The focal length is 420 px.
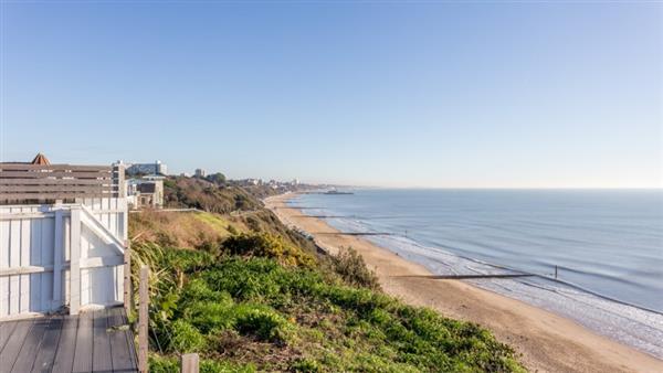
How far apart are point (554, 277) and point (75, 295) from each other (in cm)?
2777

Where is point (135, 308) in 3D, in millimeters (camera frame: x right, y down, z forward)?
(-2827, 1760, 6012)

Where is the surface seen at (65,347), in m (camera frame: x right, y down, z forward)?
(-2.82, 1.70, 4.42)

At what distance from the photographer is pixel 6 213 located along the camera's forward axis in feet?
16.9

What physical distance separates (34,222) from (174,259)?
6.22 meters

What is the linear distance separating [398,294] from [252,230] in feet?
41.1

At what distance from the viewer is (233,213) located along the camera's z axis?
40438mm

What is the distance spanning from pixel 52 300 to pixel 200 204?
37157 mm

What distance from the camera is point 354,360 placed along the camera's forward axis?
6.05 m

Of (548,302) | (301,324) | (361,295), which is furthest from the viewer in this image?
(548,302)

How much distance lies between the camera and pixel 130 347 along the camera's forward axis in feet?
14.6

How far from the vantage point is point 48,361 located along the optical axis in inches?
160

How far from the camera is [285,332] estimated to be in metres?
6.38

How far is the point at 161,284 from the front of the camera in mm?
8219

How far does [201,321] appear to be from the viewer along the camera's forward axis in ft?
21.2

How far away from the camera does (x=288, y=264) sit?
42.8 ft

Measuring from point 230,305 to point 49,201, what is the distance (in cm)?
335

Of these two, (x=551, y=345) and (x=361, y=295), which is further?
(x=551, y=345)

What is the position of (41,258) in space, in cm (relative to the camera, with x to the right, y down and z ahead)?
(-372, 93, 534)

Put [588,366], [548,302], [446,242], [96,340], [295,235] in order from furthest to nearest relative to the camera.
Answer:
[446,242] > [295,235] > [548,302] > [588,366] > [96,340]

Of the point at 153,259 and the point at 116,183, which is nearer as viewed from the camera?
the point at 116,183

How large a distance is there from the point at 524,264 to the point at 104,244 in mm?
30789

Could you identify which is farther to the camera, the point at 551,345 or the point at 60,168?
the point at 551,345
